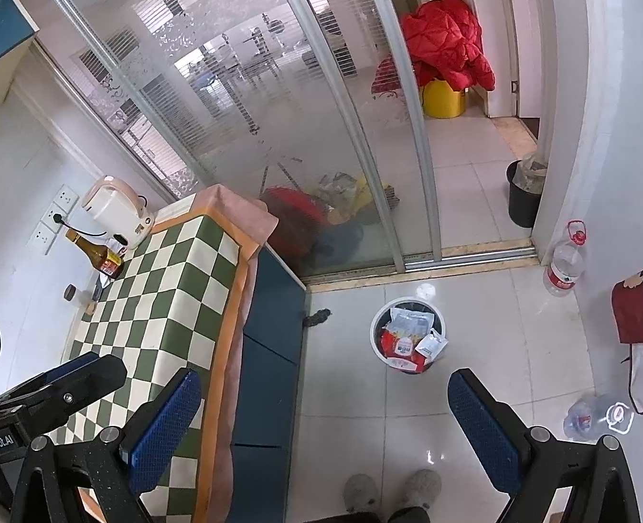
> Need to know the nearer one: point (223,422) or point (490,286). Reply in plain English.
It looks like point (223,422) is nearer.
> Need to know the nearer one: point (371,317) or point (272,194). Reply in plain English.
It looks like point (272,194) is nearer.
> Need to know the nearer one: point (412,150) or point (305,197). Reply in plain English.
It looks like point (412,150) is nearer.
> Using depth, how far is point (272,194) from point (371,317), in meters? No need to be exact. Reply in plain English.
Estimated: 0.67 m.
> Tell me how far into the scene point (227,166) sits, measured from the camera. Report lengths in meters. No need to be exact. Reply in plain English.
That's 0.92 m.
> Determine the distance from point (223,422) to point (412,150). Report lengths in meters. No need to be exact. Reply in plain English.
Close to 0.93 m.
